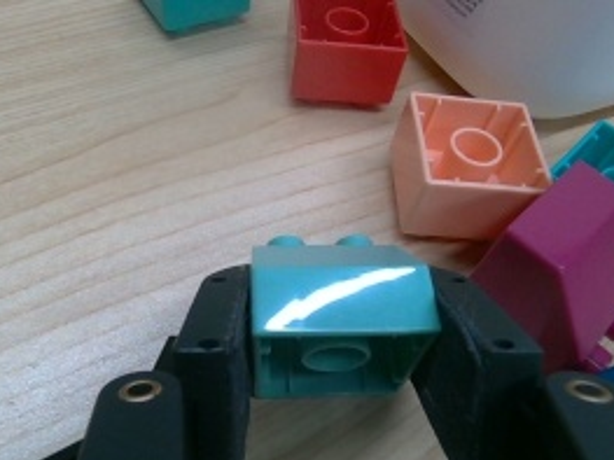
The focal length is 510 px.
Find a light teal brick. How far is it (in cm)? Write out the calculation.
Location: (344, 309)
Edges: (250, 320), (437, 315)
Apparent span = √((437 - 250)² + (320 - 315)²) = 187 px
Real span ≈ 3.0 cm
Distance from the camera = focal length · real span / apparent span = 510 · 3.0 / 187 = 8.2 cm
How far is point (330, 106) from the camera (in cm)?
16.0
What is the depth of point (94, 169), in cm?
13.7
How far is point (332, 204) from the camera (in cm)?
13.9
